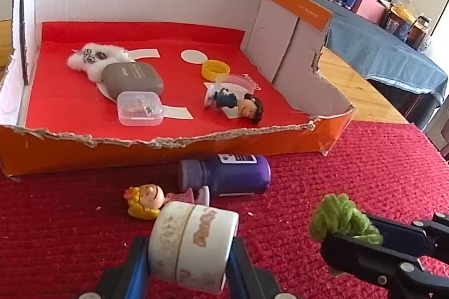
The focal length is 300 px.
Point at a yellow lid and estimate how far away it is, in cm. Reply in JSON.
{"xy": [216, 71], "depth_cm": 31.2}
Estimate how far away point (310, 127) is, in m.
0.189
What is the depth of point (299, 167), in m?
0.240
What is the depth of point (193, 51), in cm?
34.0
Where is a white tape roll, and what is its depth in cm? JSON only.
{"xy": [194, 246], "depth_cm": 10.4}
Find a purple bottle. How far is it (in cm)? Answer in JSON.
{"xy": [225, 175], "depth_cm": 18.1}
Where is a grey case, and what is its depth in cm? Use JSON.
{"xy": [133, 78], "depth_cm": 23.6}
